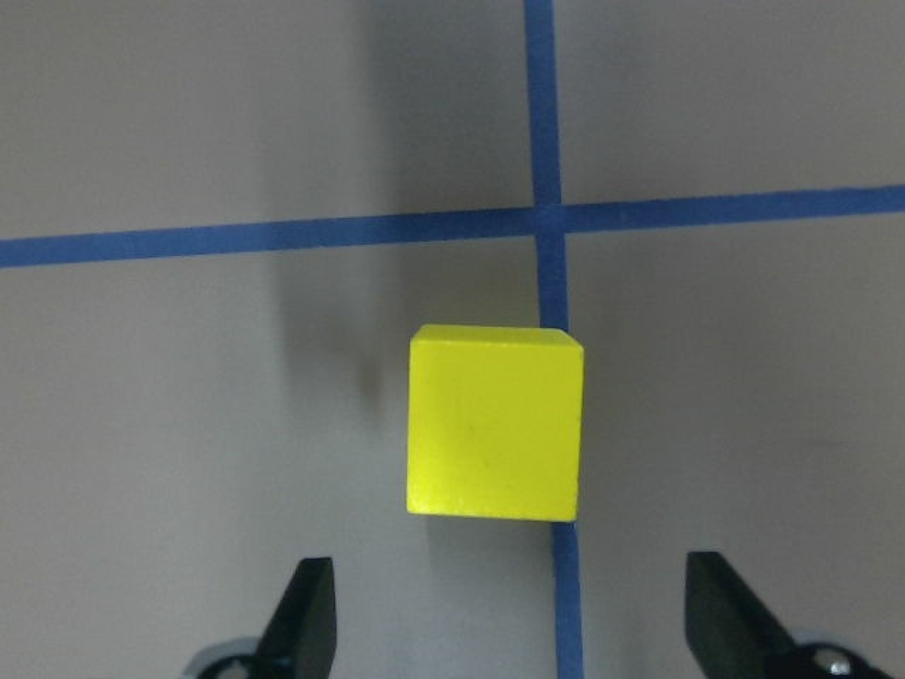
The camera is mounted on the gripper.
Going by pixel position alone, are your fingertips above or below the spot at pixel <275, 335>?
Below
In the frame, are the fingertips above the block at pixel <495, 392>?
No
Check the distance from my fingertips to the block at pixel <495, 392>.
About 5.0 cm
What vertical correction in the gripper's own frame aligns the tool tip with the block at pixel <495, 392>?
4.0 cm up
